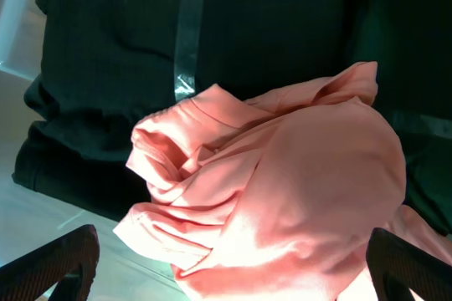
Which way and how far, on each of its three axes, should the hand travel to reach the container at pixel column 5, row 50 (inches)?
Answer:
Left: 9 inches / up: 2 inches / forward: 9 inches
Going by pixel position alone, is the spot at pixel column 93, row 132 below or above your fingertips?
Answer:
Above
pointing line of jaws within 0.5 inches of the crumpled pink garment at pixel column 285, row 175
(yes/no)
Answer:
No
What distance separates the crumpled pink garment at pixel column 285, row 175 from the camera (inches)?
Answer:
Approximately 6 inches
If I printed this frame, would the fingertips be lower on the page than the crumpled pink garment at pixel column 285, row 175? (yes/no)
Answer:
Yes
